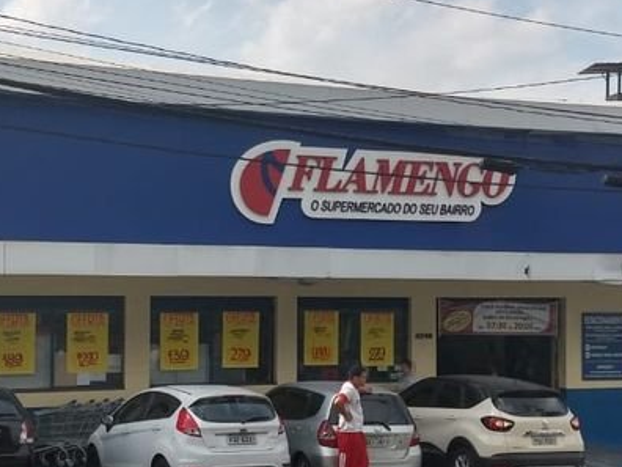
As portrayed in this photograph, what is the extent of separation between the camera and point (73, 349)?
18547 mm

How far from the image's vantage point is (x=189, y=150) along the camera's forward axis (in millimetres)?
17772

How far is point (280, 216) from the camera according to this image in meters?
18.2

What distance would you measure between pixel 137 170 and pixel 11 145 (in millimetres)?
1847

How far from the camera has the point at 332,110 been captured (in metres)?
18.4

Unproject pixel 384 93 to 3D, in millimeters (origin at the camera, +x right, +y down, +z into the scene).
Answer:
(1178, -2239, 18764)

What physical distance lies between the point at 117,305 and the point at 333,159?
4.24m

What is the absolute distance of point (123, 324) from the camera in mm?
18876

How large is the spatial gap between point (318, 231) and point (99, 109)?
386cm

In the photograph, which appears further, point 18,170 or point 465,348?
point 465,348

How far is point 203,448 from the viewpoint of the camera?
45.2 ft

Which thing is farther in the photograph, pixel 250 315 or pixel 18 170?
pixel 250 315

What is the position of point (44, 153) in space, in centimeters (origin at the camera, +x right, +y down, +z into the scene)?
(-383, -115, 1691)

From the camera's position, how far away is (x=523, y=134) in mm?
19813

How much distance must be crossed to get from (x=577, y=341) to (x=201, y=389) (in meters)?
9.18

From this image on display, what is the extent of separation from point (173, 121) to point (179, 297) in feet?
10.3

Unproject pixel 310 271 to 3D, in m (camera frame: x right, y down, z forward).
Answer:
(-0.01, 0.60, 18.19)

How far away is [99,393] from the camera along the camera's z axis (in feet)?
61.0

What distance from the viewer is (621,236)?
796 inches

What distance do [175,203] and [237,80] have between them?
6.94 feet
